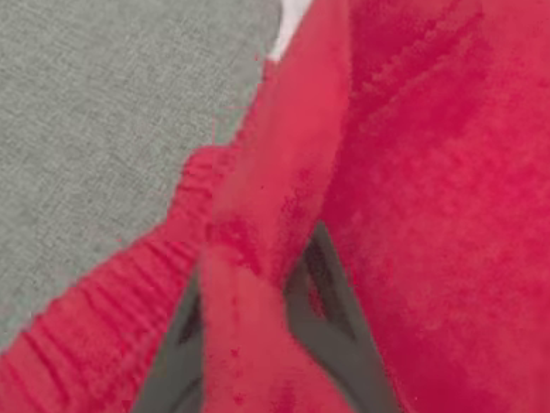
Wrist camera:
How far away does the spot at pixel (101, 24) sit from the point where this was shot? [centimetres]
20.9 centimetres
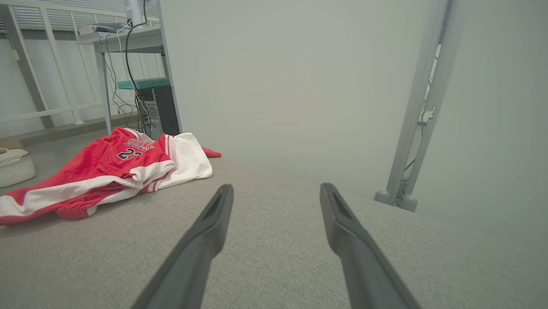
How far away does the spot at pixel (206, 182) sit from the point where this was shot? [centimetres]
43.2 centimetres
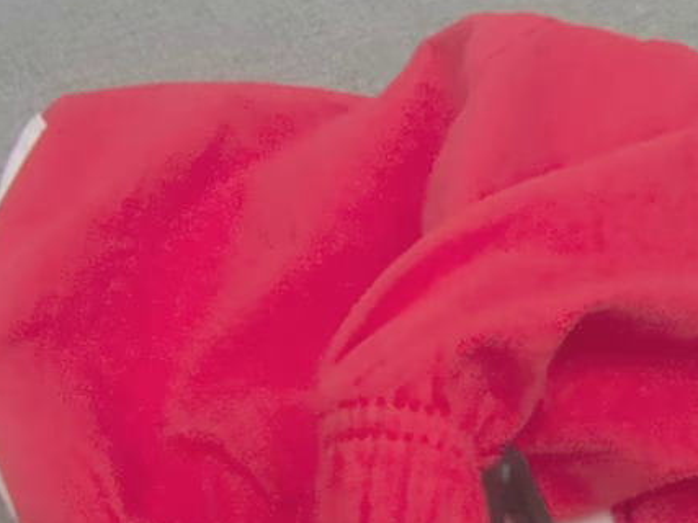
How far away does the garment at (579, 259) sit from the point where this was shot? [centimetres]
13.7 centimetres
